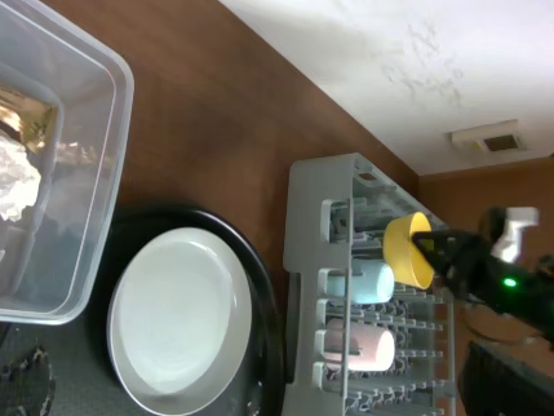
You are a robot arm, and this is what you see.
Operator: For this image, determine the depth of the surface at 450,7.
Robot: It's about 0.549 meters away.
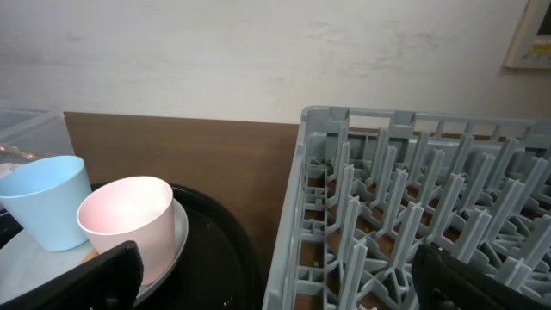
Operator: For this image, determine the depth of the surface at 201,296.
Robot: It's about 0.259 meters away.
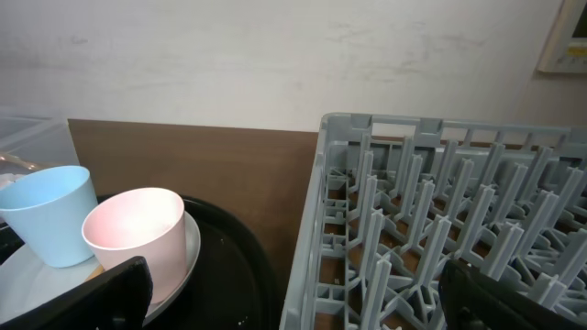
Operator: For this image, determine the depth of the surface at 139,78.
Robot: It's about 0.619 meters away.
